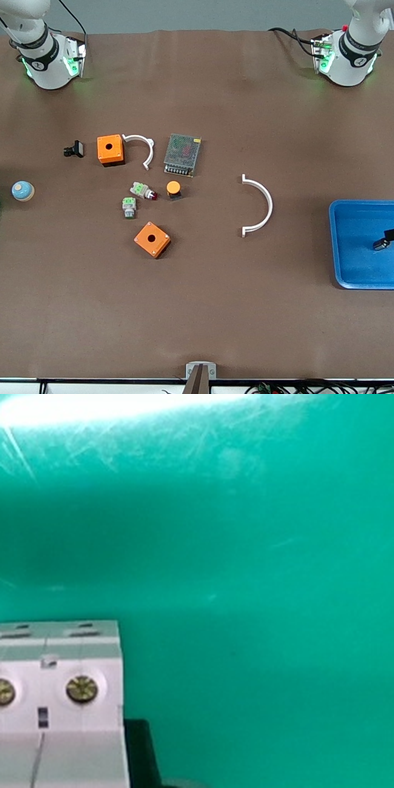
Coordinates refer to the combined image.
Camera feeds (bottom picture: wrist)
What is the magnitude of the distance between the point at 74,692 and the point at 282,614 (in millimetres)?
70

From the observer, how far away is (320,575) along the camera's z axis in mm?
177

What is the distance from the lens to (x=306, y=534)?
0.17 m

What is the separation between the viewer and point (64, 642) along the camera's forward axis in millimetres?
145

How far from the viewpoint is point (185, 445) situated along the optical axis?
0.16 metres

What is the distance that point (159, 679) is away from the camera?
0.580ft

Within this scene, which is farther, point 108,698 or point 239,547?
point 239,547

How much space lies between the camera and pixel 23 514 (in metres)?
0.16

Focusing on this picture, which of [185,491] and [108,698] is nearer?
[108,698]

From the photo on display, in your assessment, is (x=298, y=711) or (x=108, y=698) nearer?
(x=108, y=698)

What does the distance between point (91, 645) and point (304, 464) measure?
7.7 cm

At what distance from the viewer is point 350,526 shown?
0.575ft

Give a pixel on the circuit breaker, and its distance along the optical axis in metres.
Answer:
[37,754], 0.126 metres

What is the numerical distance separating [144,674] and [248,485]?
0.06m

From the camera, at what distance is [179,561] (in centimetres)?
17.0

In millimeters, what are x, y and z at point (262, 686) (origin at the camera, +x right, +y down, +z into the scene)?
(18, 28, 182)

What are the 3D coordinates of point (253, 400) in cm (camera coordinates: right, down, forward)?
(1.5, -5.2, 16.3)
